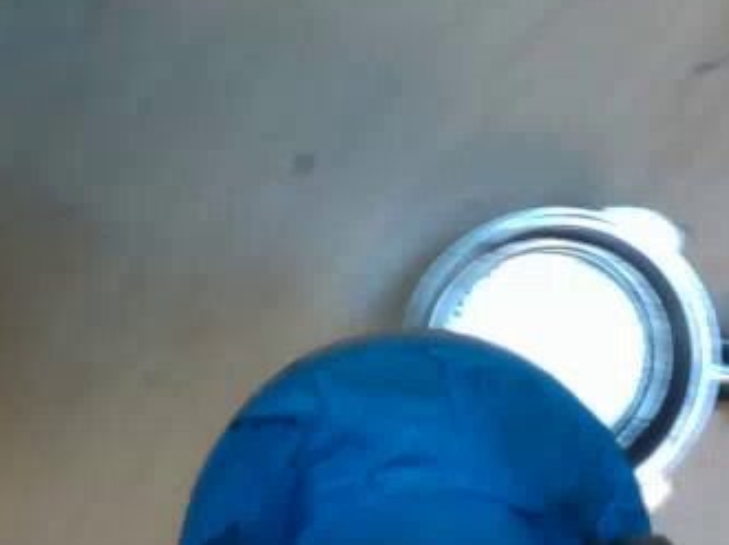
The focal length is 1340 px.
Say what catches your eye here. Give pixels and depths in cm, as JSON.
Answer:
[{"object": "blue tamper", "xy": [411, 504], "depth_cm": 11.4}, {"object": "basket", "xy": [553, 316], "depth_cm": 26.4}]

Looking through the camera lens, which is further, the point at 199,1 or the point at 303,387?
the point at 199,1

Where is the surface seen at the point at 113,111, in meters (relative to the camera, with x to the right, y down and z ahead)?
(-0.052, -0.034, 0.285)

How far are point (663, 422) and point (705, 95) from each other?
0.078 m

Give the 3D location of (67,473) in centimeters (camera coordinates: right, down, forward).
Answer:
(-6.2, 4.2, 28.1)

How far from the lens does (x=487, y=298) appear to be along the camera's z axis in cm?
26.1

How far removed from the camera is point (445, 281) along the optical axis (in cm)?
26.2

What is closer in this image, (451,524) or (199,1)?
(451,524)

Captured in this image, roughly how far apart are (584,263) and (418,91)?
0.190 ft

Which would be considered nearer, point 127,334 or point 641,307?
point 641,307

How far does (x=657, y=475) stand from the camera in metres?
0.263

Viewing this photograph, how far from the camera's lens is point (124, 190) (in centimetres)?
28.5

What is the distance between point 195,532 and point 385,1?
182mm

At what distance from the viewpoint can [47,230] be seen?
0.928 feet

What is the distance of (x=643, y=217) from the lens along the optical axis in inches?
11.22

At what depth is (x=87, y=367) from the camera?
28.2cm

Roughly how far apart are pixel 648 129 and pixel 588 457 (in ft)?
0.583

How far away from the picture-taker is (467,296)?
260 millimetres
